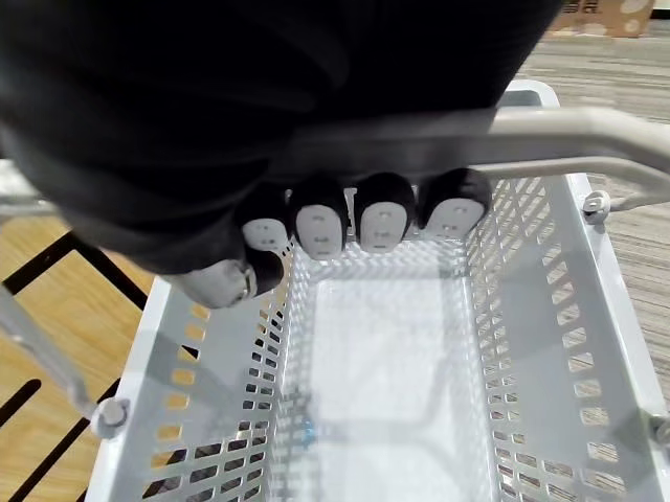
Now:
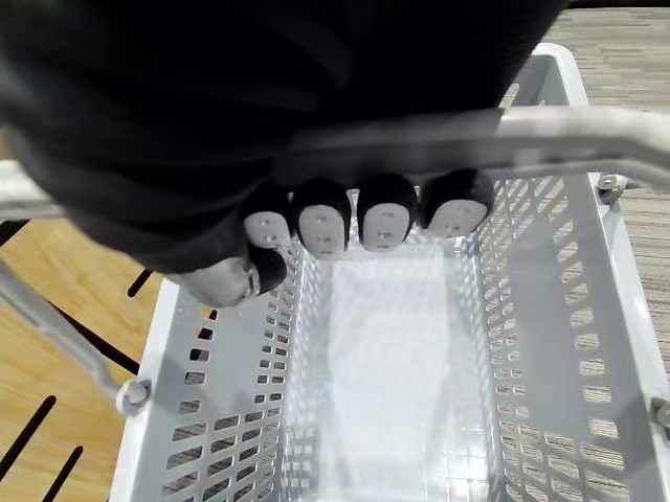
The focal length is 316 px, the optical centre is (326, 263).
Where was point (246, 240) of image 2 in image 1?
on the gripper
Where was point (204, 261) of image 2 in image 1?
on the gripper
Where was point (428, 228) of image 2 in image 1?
on the gripper
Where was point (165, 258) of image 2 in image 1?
on the gripper
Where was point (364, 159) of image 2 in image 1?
on the gripper
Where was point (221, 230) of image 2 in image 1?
on the gripper
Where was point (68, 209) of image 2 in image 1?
on the gripper
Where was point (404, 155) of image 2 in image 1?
on the gripper
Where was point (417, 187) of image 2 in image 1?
on the gripper
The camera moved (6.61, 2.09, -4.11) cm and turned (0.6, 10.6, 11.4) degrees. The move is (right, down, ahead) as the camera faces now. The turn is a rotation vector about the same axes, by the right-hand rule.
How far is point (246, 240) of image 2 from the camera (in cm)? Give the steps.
Same point in image 1: it moves with the camera, so can't triangulate
Depth by eye ≈ 8.9 cm
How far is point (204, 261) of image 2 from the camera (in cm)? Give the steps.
Same point in image 1: it moves with the camera, so can't triangulate
Depth by eye ≈ 7.5 cm
